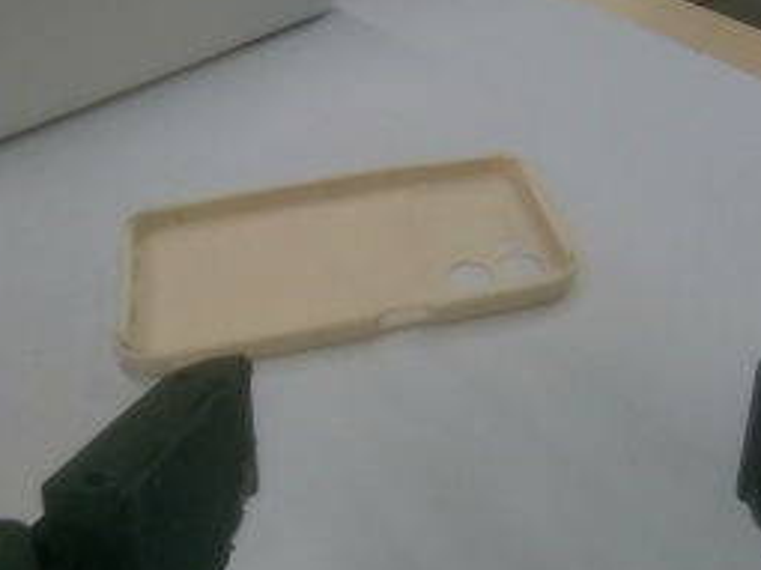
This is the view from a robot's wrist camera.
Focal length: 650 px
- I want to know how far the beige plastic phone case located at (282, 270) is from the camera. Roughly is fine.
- 25 centimeters from the camera.
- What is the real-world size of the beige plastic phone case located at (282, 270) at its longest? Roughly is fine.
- close to 17 centimeters
